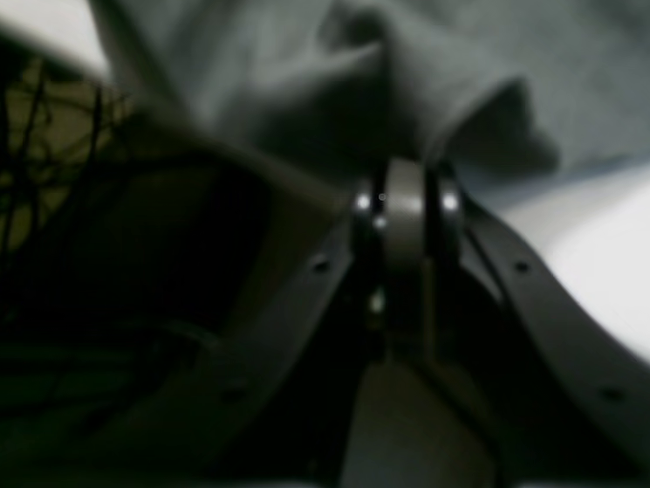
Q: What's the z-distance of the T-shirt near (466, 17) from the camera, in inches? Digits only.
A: 6.4
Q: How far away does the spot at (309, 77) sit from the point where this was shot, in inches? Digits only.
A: 4.8
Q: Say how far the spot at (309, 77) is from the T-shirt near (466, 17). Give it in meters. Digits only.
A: 0.079
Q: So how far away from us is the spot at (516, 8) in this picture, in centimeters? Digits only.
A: 16.5
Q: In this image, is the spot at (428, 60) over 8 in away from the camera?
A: no
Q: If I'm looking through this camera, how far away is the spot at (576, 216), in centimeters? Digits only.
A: 15.9
